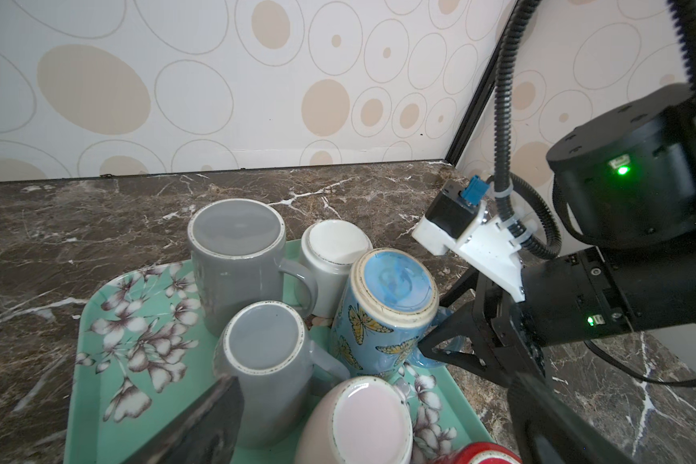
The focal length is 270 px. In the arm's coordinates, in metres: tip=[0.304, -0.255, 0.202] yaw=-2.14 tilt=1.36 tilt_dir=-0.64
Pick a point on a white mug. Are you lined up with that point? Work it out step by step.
White mug: at (334, 242)
Where the gripper would land if lowered vertically: (330, 461)
Offset right in the picture ≈ -0.016 m
Offset up in the picture ≈ 0.189 m
Picture right, in the arm's axes = (cos(yaw), sin(yaw)) = (cos(-2.14), sin(-2.14)) = (-0.539, -0.842)
Picture up, in the arm's axes = (-sin(yaw), cos(yaw)) = (0.842, -0.539)
Move = offset right × picture right + offset up × picture up = -0.016 × (-0.539, -0.842) + 0.189 × (0.842, -0.539) = (0.168, -0.088) m
New position = tip + move = (0.304, -0.255) + (0.168, -0.088) = (0.472, -0.343) m
Distance to move = √(0.168² + (-0.088)²) = 0.190 m
Lined up (within 0.02 m)? 0.190 ≥ 0.02, so no
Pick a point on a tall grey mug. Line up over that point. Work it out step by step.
Tall grey mug: at (235, 228)
Where the gripper would land if lowered vertically: (330, 461)
Offset right in the picture ≈ -0.103 m
Offset up in the picture ≈ 0.144 m
Picture right, in the arm's axes = (cos(yaw), sin(yaw)) = (cos(-2.14), sin(-2.14)) = (-0.539, -0.842)
Picture up, in the arm's axes = (-sin(yaw), cos(yaw)) = (0.842, -0.539)
Move = offset right × picture right + offset up × picture up = -0.103 × (-0.539, -0.842) + 0.144 × (0.842, -0.539) = (0.177, 0.009) m
New position = tip + move = (0.304, -0.255) + (0.177, 0.009) = (0.481, -0.246) m
Distance to move = √(0.177² + 0.009²) = 0.177 m
Lined up before the move (within 0.02 m)? 0.177 ≥ 0.02, so no
